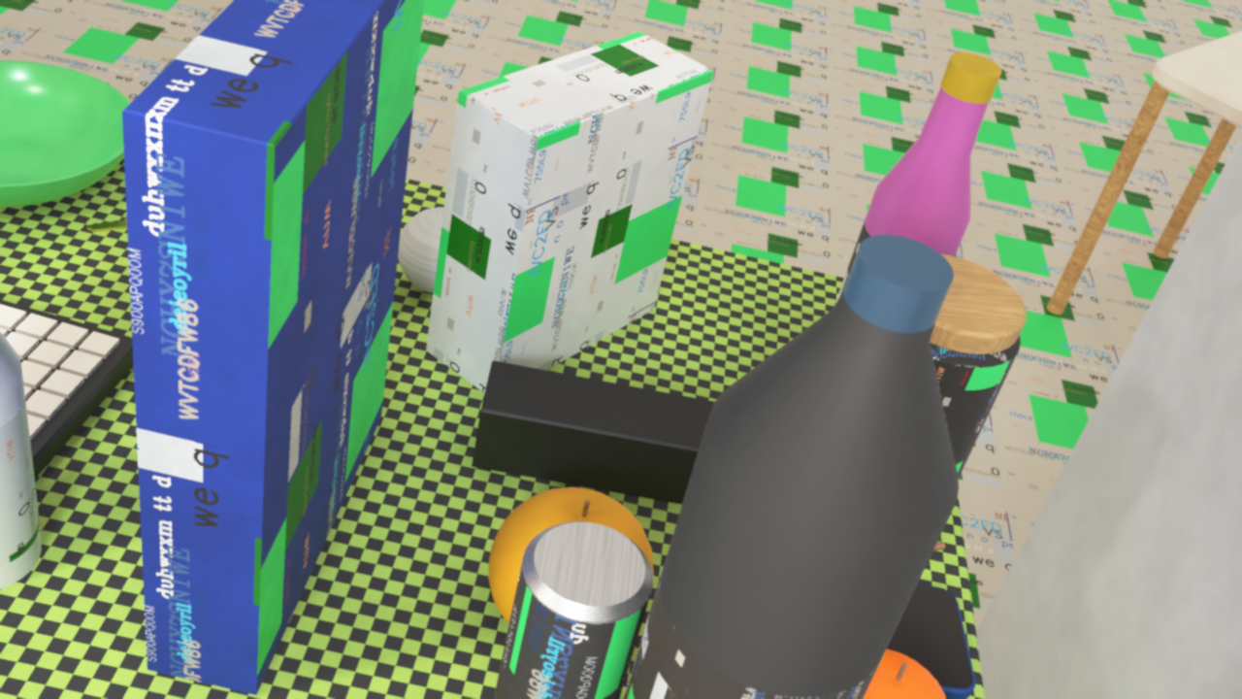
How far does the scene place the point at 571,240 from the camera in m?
0.768

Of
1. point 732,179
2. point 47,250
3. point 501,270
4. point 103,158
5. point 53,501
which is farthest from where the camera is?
point 732,179

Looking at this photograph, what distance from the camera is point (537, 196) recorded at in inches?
28.15

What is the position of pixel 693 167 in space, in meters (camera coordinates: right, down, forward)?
(0.133, -0.334, 2.413)

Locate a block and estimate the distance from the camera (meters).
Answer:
(589, 432), 0.725 meters

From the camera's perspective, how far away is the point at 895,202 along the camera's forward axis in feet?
2.578

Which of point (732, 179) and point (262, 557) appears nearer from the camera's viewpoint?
point (262, 557)

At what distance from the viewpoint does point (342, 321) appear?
1.953ft

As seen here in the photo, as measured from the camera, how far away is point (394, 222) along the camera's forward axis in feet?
2.179

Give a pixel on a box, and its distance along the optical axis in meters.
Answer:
(562, 203), 0.739 meters

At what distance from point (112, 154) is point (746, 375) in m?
0.609

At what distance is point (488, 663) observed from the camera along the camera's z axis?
640mm

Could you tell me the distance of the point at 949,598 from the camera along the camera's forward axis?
0.724 m

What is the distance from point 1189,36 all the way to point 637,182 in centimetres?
317.8

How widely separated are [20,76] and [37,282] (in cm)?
20.8

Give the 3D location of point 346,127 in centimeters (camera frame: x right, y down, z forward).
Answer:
(-10.8, -8.8, 51.9)

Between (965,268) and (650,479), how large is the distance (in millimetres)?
222

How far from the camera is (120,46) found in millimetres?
2368

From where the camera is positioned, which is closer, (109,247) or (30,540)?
(30,540)
